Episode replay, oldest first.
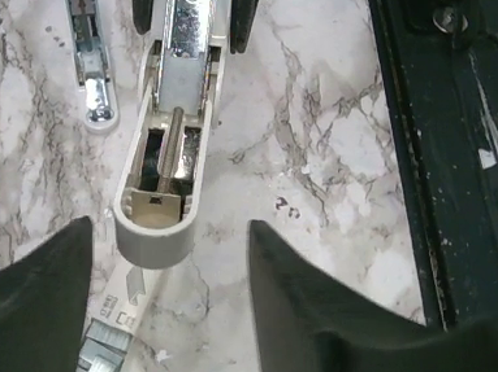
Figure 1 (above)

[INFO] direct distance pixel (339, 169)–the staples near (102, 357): 214 mm
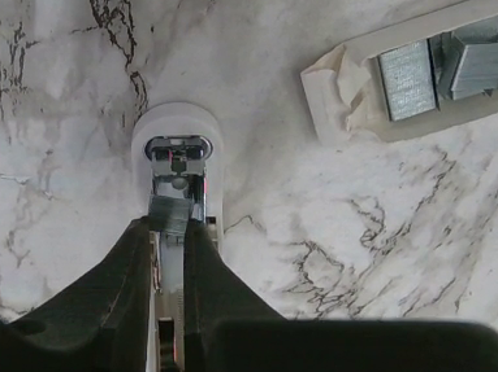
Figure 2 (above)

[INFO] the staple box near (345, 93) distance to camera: 139 mm
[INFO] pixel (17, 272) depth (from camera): 186 mm
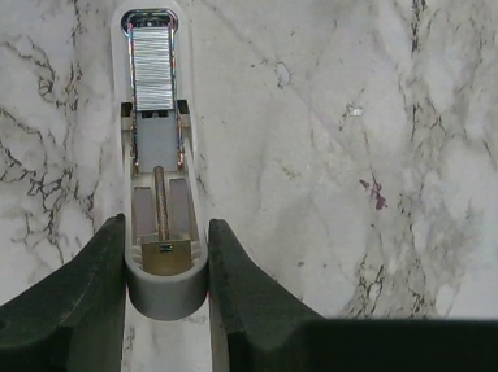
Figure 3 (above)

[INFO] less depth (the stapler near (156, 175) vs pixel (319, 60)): The stapler near (156, 175)
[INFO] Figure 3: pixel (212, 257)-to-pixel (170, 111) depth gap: 56 mm
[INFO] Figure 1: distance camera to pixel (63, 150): 356 mm
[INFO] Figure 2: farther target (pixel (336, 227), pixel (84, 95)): Pixel (336, 227)
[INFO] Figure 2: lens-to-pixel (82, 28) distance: 127 mm
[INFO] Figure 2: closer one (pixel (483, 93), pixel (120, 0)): Pixel (120, 0)
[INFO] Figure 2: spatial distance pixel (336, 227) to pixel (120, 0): 110 mm
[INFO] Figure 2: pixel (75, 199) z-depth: 165 mm
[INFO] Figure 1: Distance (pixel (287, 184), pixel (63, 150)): 165 mm
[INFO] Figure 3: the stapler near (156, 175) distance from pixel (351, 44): 89 mm
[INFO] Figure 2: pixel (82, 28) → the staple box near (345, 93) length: 71 mm
